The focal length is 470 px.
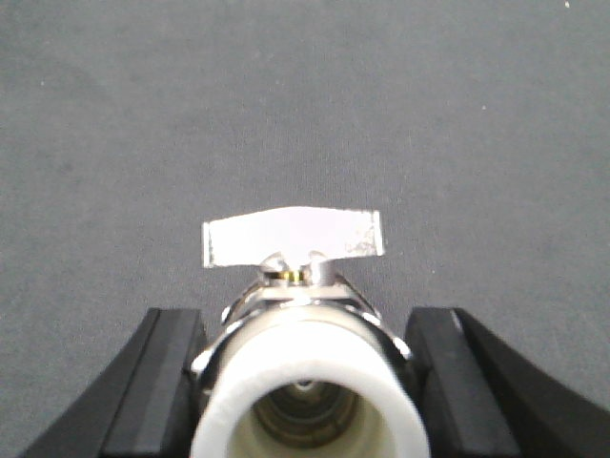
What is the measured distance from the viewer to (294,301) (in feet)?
0.354

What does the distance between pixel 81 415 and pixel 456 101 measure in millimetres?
526

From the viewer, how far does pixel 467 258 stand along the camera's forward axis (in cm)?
41.9

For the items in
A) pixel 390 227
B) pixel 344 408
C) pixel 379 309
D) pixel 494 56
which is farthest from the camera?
pixel 494 56

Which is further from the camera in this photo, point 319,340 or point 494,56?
point 494,56

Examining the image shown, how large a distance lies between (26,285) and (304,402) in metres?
0.353

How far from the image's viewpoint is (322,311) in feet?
0.334

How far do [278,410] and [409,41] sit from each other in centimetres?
56.3

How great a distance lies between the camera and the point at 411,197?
17.87 inches

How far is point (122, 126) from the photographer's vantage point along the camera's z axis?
49.6cm

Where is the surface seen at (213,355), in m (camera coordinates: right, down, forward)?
(-0.019, 0.029, 0.097)

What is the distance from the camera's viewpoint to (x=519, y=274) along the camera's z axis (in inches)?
16.25

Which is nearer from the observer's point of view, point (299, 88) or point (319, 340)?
point (319, 340)

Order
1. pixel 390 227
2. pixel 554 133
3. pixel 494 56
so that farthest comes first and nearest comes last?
pixel 494 56, pixel 554 133, pixel 390 227

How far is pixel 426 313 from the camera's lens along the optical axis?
0.106m

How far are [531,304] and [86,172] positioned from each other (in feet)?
1.383

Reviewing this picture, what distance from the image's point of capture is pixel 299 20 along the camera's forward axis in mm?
613

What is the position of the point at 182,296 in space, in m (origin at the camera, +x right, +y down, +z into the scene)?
(-0.100, 0.068, 0.387)

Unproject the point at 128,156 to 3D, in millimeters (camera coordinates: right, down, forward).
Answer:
(-176, -57, 472)

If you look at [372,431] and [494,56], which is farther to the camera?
[494,56]

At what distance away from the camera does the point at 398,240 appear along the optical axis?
16.75 inches

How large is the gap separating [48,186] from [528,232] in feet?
1.474
